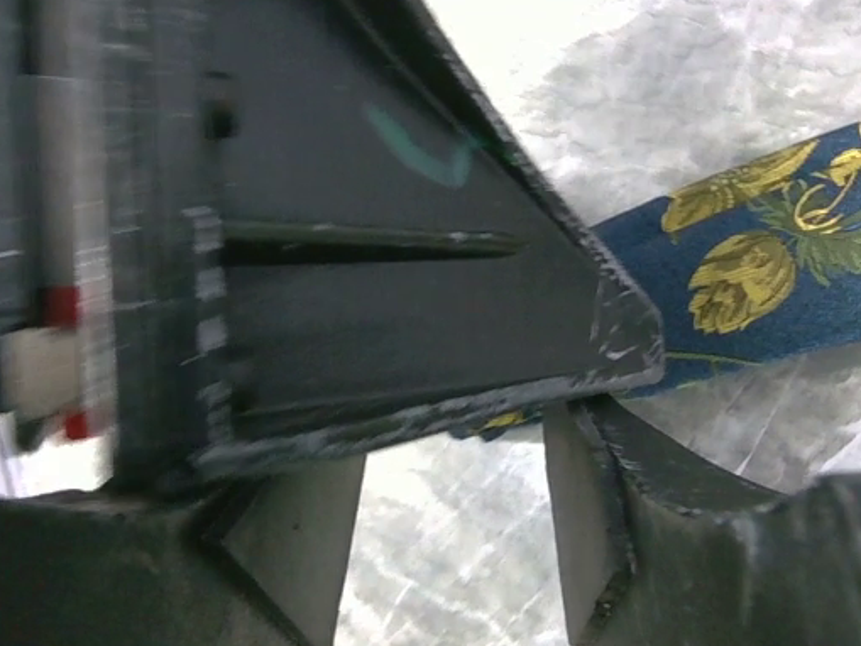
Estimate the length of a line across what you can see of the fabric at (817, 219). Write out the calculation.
Physical size ≈ 4.3 cm
Edges: (799, 143), (846, 343)
Size in pixels = √((846 − 799)² + (343 − 143)²) = 205 px
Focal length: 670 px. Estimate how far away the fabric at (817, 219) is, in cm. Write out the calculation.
Depth = focal length × physical size / size in pixels = 670 × 4.3 / 205 = 14.1 cm
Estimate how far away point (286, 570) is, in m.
0.087
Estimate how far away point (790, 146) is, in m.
0.154
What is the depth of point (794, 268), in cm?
13.5
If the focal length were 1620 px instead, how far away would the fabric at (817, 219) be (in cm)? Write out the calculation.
Depth = focal length × physical size / size in pixels = 1620 × 4.3 / 205 = 34.0 cm
